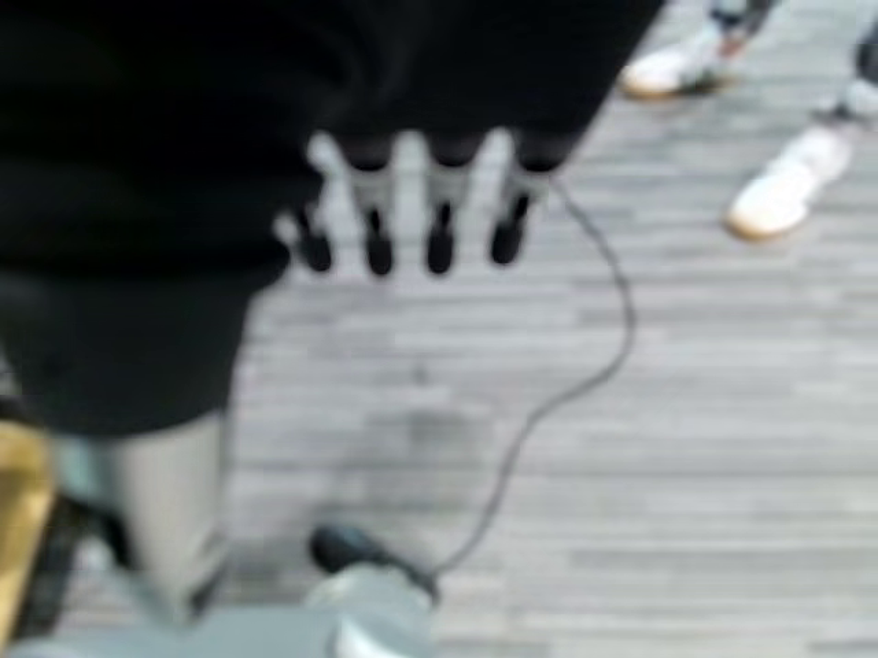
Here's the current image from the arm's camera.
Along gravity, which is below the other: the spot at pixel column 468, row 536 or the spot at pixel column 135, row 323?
the spot at pixel column 468, row 536

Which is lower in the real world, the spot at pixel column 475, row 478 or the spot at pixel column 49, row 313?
the spot at pixel column 475, row 478

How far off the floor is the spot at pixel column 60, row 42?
66.0cm

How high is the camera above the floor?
68.9cm

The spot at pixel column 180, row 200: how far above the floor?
64.0cm

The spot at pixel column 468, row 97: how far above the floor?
62.6cm

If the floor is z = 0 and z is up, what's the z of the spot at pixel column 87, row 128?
65.1cm

